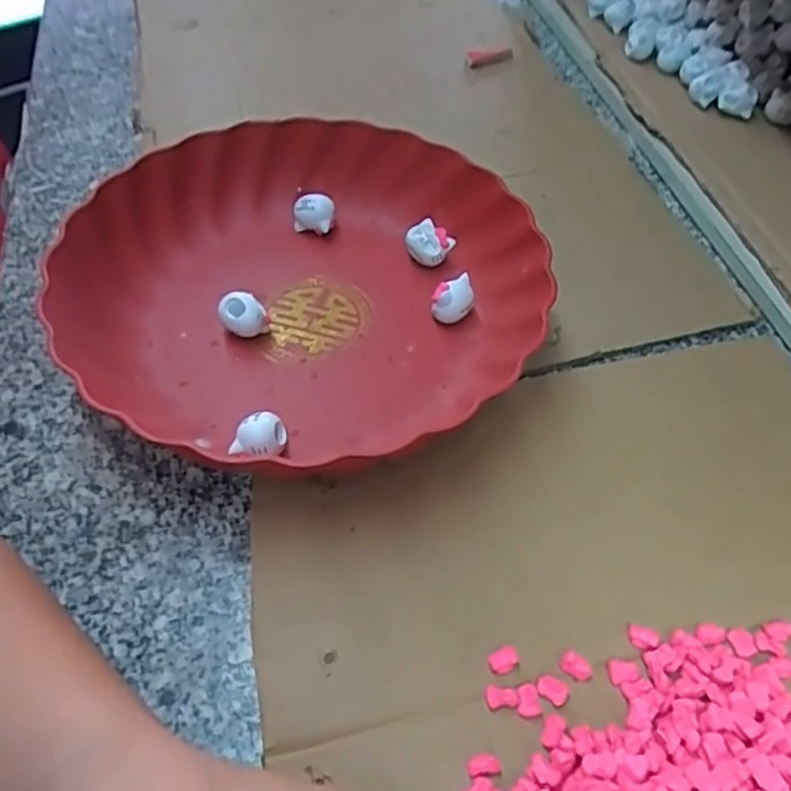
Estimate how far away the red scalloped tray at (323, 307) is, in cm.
37.1
